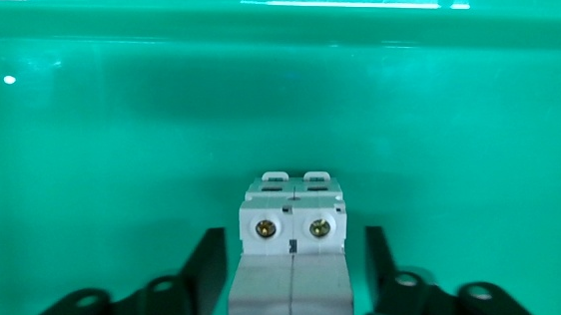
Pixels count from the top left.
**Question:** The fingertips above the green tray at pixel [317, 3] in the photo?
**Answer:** No

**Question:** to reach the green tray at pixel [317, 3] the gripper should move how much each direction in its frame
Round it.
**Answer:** Right: 1 centimetre, up: 10 centimetres, back: 2 centimetres

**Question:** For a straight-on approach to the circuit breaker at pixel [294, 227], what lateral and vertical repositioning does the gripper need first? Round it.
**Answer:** Right: 0 centimetres, up: 2 centimetres

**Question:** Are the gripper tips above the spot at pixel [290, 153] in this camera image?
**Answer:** No

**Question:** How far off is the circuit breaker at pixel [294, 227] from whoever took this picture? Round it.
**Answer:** 13 centimetres

